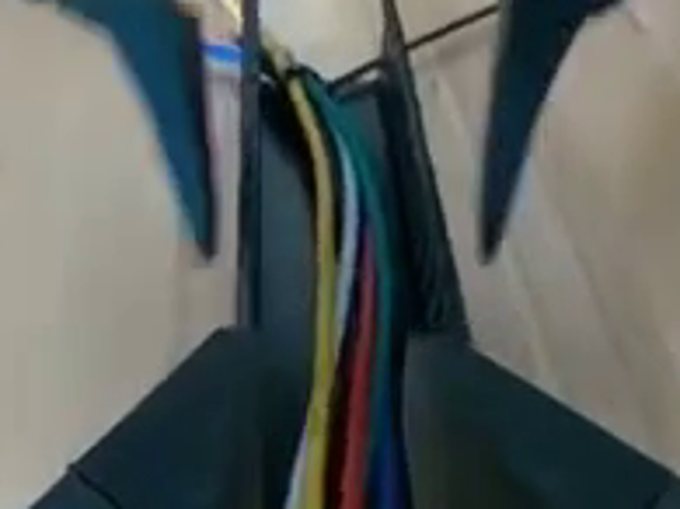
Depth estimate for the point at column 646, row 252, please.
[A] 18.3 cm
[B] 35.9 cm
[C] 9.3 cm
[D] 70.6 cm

[B]

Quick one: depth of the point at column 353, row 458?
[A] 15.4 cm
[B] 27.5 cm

[B]

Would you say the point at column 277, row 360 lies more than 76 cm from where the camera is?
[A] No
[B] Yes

[A]

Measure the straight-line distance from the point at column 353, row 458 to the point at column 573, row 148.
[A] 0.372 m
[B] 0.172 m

[B]

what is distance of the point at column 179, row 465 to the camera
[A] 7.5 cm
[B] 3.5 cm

[A]

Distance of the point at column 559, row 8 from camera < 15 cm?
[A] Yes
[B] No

[B]

